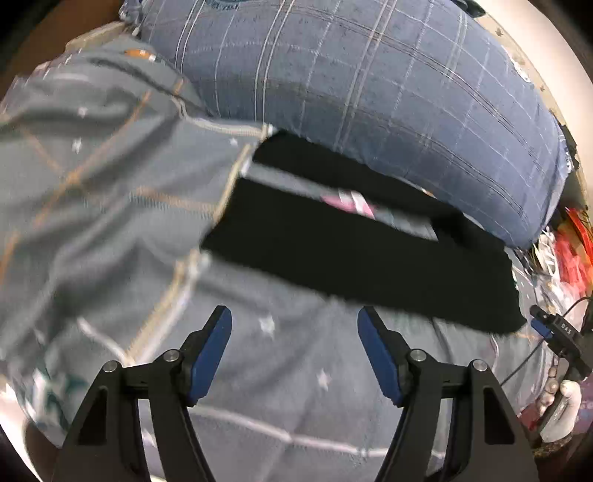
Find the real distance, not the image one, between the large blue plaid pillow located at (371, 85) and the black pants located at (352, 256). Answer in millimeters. 293 mm
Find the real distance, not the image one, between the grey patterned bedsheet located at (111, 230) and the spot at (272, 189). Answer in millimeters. 170 mm
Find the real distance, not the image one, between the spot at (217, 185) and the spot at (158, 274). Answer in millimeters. 121 mm
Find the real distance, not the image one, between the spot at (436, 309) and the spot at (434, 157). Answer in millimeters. 307 mm
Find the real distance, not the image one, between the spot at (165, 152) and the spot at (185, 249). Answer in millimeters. 161 mm
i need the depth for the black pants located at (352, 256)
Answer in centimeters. 22.0 cm
